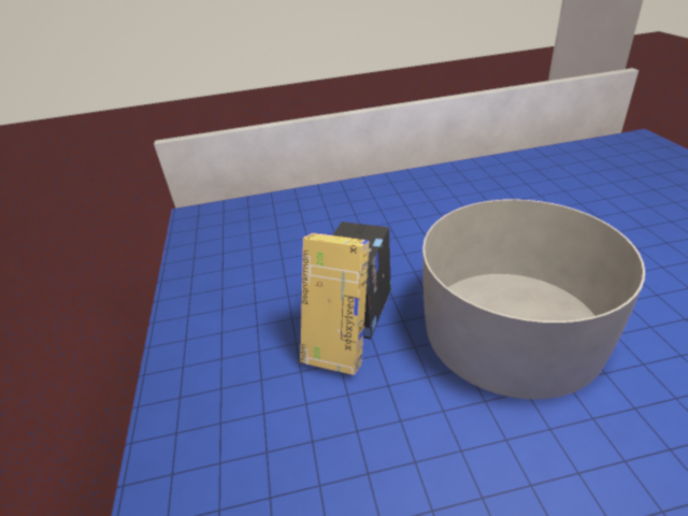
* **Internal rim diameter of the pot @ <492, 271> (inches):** 9.0 inches
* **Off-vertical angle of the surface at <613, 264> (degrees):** 2 degrees
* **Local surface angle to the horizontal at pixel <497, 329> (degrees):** 89 degrees
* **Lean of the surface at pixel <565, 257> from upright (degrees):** 3 degrees
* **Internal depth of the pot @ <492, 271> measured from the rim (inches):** 4.8 inches
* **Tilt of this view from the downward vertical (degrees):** 54 degrees
